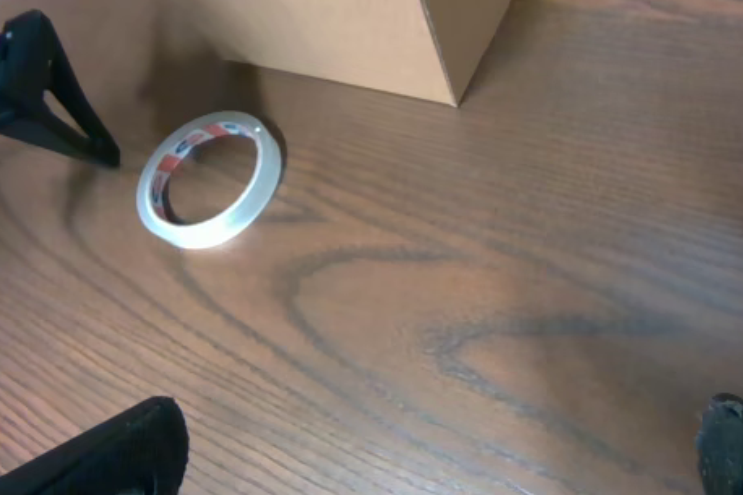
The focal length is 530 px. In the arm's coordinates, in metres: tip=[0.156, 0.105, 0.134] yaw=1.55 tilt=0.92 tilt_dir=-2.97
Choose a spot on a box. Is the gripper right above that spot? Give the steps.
Box: pixel (380, 21)
Going straight down, the gripper lands at: (522, 480)
Error right in the picture ≈ -0.053 m
Error up in the picture ≈ 0.217 m
Picture right, in the arm's axes = (cos(yaw), sin(yaw)) = (cos(1.55), sin(1.55)) = (0.021, 1.000)
Picture up, in the arm's axes = (-sin(yaw), cos(yaw)) = (-1.000, 0.021)
Move = error right · picture right + error up · picture up = -0.053 · (0.021, 1.000) + 0.217 · (-1.000, 0.021) = (-0.218, -0.048) m
Target = tip + move = (0.156, 0.105) + (-0.218, -0.048) = (-0.062, 0.057) m
Length of the move = √((-0.218)² + (-0.048)²) = 0.223 m
Lined up (within 0.02 m)? 0.223 ≥ 0.02, so no
